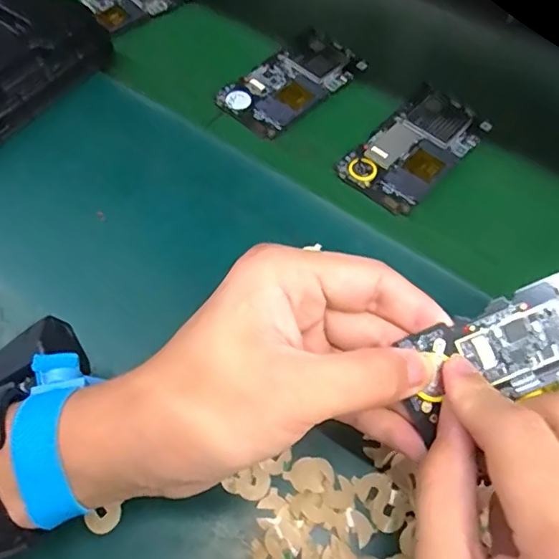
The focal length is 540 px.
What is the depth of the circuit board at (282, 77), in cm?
44.8
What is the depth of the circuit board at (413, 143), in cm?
41.0
